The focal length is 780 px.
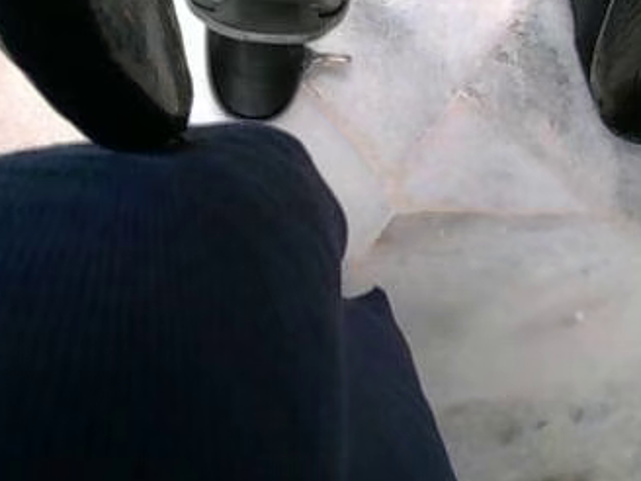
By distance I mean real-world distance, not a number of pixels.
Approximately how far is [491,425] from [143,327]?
1.829 ft

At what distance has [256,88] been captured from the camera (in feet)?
1.795

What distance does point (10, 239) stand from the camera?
0.077 m

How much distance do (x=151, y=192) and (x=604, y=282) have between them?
22.46 inches

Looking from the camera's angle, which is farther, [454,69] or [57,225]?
[454,69]

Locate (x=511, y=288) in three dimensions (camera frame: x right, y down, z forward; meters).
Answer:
(0.147, 0.037, 0.593)

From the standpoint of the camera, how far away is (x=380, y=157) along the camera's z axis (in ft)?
1.905

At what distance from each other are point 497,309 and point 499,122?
146 mm

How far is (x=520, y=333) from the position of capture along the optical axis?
1.953 ft

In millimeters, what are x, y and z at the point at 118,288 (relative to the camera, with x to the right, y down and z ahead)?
(-19, 4, 76)

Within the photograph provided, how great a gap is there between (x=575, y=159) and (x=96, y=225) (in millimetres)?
567

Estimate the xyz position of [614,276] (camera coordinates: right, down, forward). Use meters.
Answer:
(0.234, 0.029, 0.601)

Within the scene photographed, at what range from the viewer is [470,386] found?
0.592 m

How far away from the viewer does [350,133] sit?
0.578 meters

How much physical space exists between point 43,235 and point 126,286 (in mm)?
10

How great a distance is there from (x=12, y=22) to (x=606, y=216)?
0.590m

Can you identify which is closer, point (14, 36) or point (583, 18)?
point (14, 36)

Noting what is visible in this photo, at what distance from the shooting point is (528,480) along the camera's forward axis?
0.599m

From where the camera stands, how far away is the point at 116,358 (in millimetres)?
73

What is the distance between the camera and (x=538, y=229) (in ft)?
1.951
